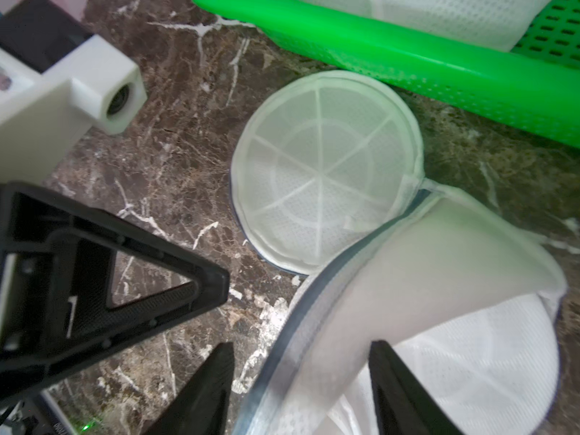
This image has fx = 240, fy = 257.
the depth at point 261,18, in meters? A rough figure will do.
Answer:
0.14 m
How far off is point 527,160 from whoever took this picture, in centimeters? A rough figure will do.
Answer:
16 cm
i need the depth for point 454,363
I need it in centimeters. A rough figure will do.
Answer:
16 cm
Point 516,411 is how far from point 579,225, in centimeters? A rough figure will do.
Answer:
12 cm
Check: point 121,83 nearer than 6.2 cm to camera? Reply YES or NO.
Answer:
NO
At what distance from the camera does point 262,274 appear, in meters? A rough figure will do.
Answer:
0.24 m
